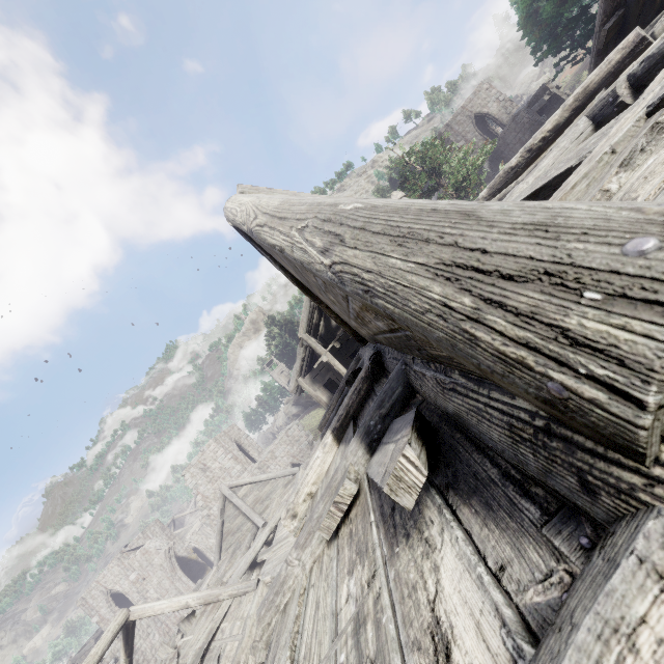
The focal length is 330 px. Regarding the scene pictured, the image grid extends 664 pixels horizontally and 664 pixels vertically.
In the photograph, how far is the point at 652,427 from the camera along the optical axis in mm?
454

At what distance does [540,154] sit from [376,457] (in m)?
8.57

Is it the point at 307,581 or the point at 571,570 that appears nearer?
the point at 571,570

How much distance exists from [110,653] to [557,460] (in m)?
37.9

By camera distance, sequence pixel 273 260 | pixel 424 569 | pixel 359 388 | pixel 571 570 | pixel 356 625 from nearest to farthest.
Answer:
1. pixel 571 570
2. pixel 424 569
3. pixel 356 625
4. pixel 359 388
5. pixel 273 260

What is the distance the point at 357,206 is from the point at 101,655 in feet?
54.9

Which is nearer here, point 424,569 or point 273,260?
point 424,569

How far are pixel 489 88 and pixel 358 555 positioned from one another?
125 feet

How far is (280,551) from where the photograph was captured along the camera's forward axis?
1325 cm

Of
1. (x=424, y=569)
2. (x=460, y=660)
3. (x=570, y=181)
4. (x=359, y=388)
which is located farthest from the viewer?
(x=359, y=388)

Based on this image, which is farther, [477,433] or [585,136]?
[585,136]

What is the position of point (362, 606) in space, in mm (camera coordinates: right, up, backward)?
(134, -1204, -1457)

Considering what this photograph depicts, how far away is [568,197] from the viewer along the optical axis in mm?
2379

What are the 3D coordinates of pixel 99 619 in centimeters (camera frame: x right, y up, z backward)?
(-2077, -2568, -2961)

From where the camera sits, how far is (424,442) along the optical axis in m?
1.37

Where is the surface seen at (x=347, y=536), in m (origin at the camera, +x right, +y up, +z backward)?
(0.10, -1.32, -2.13)

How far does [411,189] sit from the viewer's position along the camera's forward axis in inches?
835

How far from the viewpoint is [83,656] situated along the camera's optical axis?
105 feet

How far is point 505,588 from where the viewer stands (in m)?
0.84

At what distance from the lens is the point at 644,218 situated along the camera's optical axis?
1.73 feet

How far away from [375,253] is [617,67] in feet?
27.8

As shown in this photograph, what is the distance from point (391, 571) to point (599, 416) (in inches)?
49.1

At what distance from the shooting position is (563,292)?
549mm
